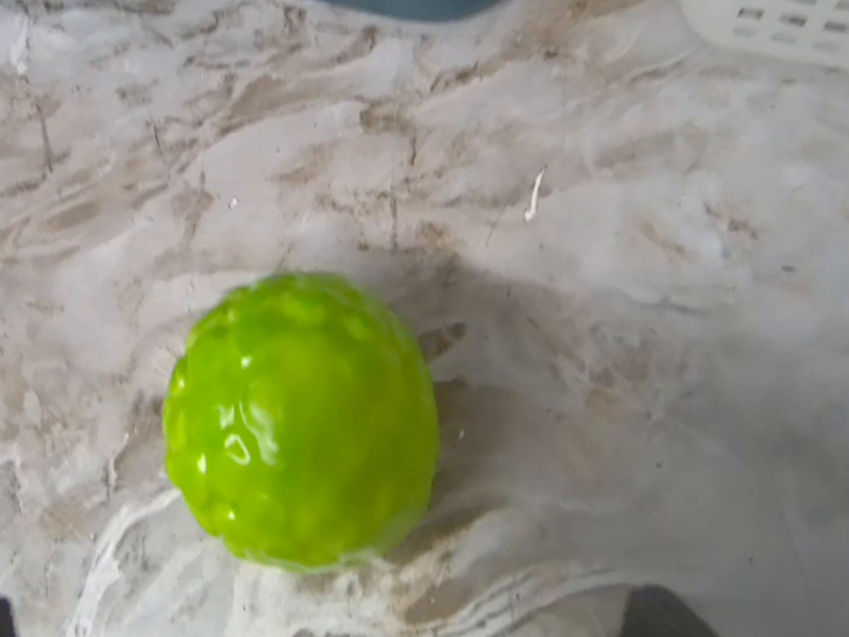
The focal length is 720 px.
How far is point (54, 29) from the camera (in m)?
0.341
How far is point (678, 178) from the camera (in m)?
0.225
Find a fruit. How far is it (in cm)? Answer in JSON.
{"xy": [303, 435], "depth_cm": 16.6}
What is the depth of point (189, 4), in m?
0.319
